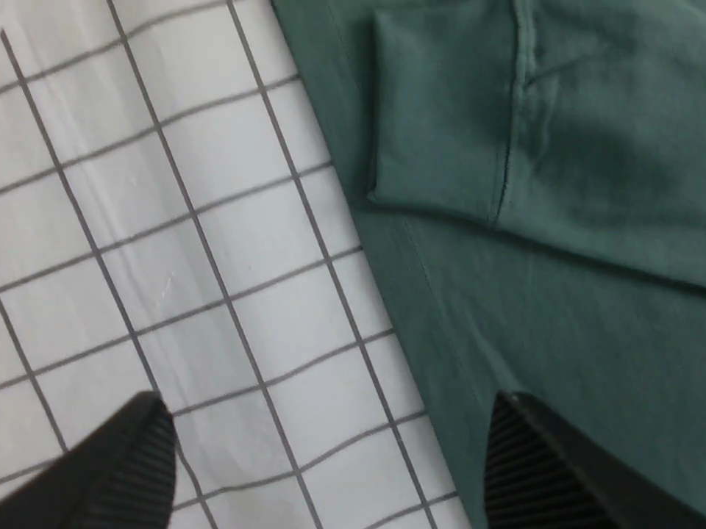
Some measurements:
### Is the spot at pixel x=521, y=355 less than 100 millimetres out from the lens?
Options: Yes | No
No

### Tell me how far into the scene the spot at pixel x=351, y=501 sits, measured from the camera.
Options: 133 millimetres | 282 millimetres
282 millimetres

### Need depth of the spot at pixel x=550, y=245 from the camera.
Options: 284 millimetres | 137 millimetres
284 millimetres

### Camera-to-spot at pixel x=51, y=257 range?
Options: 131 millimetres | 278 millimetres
278 millimetres

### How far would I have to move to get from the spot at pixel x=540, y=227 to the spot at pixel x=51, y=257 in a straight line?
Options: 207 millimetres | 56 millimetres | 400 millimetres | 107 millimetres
207 millimetres

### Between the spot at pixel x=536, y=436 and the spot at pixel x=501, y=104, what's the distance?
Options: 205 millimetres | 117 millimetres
205 millimetres

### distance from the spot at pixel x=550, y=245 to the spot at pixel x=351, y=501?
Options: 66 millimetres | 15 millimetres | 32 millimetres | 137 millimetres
137 millimetres

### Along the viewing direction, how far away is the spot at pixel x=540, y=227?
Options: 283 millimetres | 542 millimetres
283 millimetres

